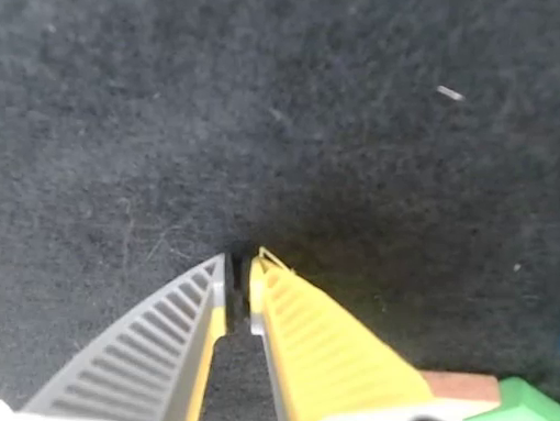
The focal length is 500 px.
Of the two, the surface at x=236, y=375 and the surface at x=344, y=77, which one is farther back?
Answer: The surface at x=236, y=375
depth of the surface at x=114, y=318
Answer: 13.1 cm
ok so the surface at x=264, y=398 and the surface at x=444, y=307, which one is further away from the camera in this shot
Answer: The surface at x=264, y=398
